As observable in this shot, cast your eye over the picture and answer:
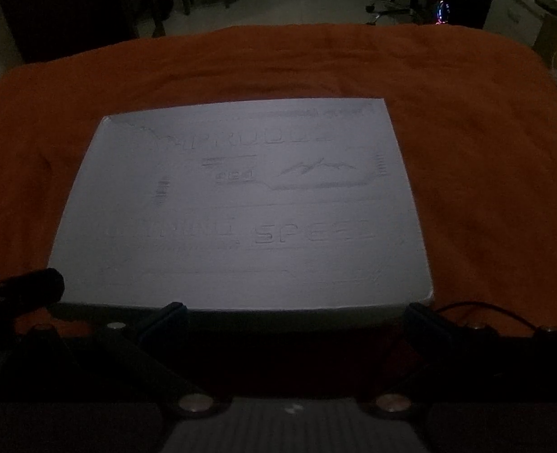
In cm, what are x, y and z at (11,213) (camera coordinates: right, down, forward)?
(-49.8, -2.6, 48.5)

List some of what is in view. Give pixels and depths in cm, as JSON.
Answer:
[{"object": "orange cloth", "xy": [499, 148], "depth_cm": 50.8}]

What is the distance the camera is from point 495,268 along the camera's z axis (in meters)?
0.377

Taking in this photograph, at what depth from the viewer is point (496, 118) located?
1.823 ft

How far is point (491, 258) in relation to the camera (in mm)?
386

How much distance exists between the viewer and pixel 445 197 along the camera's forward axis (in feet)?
1.472

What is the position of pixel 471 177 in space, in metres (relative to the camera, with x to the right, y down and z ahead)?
(0.305, -0.079, 0.472)

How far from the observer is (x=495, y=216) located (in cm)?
42.7

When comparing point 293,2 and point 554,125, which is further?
point 293,2

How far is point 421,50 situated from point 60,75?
3.324 feet

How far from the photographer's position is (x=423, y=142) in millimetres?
520

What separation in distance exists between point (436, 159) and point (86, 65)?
0.954 metres

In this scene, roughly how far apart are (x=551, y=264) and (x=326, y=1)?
8.168 ft

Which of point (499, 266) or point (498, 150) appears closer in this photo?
point (499, 266)

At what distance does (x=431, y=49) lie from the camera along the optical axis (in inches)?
28.05

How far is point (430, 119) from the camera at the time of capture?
556 mm

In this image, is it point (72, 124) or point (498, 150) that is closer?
point (498, 150)

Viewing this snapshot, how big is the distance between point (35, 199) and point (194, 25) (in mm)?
2060
